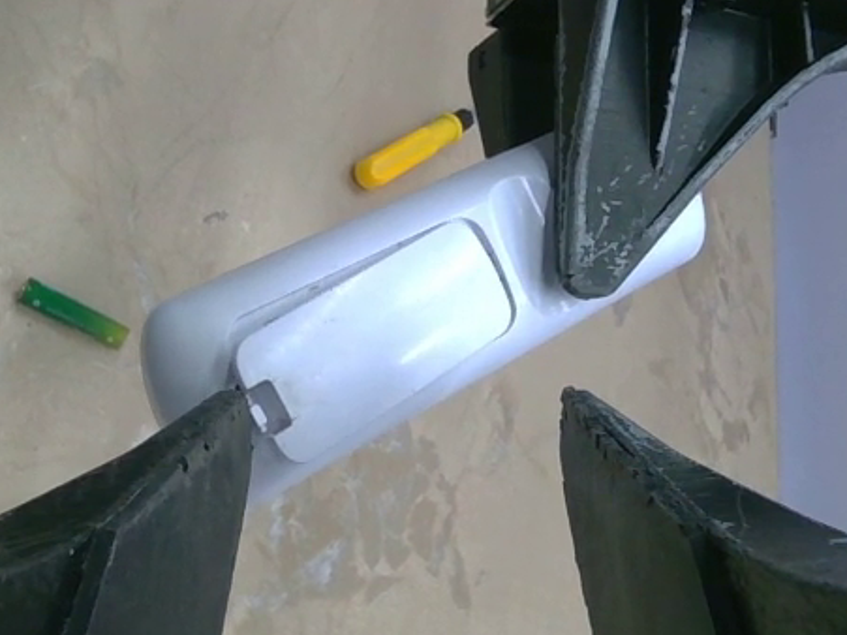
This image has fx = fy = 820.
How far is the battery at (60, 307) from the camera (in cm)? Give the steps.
Real size ~ 4.3 cm
Edge pixels: (22, 288), (124, 341)
Size in the image = sqrt((124 - 22)**2 + (341 - 288)**2) = 115 px
Depth = focal length * real size / size in the image = 820 * 4.3 / 115 = 30.7 cm
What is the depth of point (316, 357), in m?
0.159
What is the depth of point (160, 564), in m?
0.090
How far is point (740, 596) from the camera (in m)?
0.066
